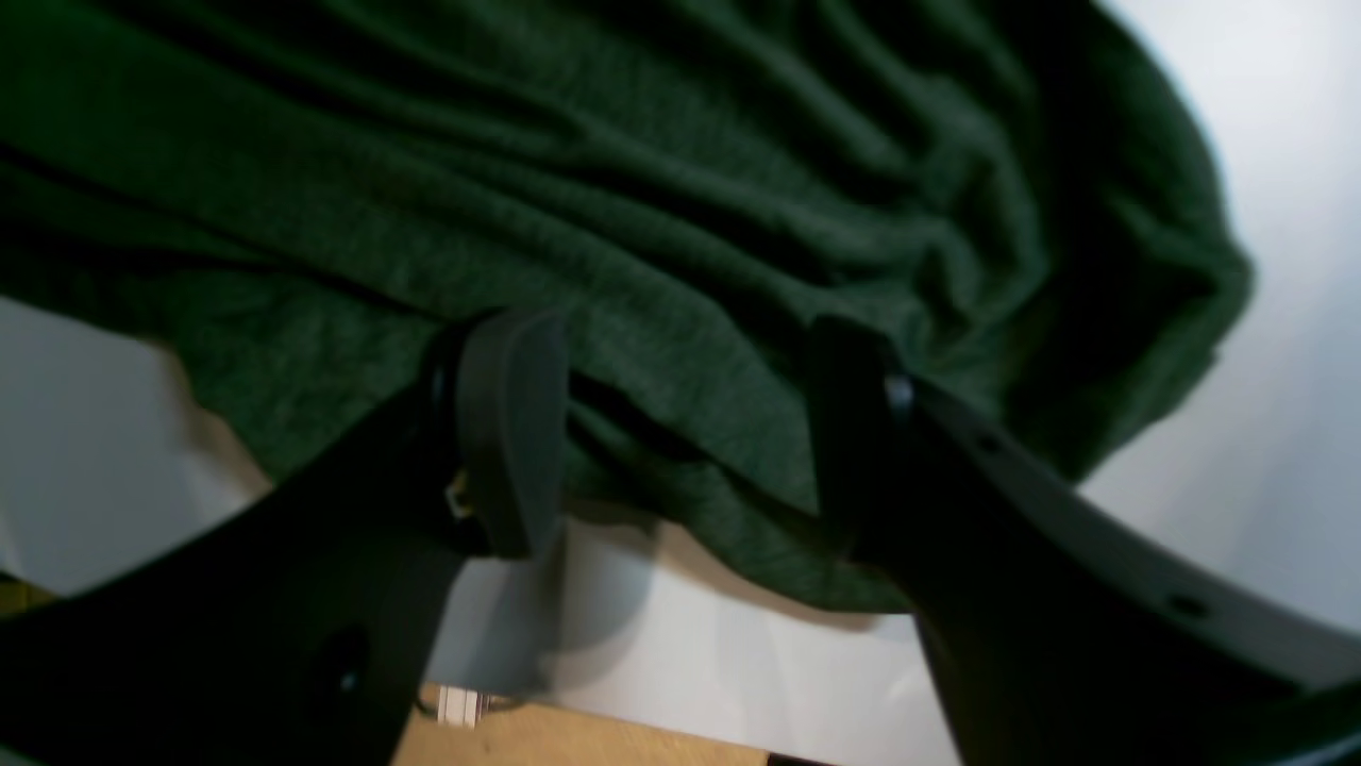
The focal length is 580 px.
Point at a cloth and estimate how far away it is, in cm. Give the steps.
Position in the image: (309, 177)
Opposite edges: (40, 305), (1241, 305)
Span in the image = 1241 − 40 = 1201 px
True span ≈ 33.8 cm
Depth = focal length × true span / span in the image = 580 × 33.8 / 1201 = 16.3 cm
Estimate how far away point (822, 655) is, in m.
0.173
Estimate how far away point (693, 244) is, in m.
0.159
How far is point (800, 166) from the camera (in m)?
0.167
